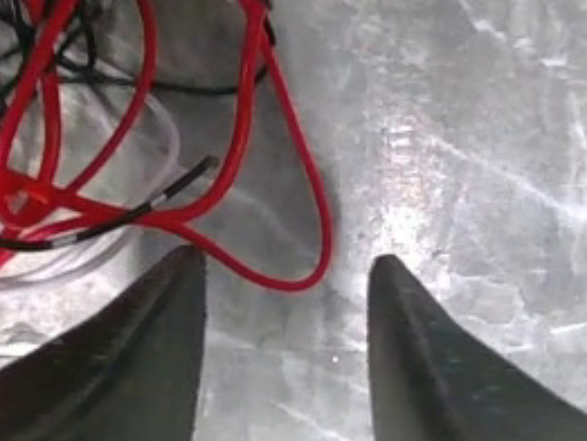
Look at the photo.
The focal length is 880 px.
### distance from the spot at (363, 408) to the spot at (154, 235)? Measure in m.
0.057 meters

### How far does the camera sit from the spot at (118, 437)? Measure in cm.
9.1 centimeters

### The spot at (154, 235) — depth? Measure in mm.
175 millimeters

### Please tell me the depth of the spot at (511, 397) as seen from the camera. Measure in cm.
8.8 centimeters

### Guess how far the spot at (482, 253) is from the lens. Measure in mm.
181 millimeters

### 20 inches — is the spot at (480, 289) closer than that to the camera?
yes

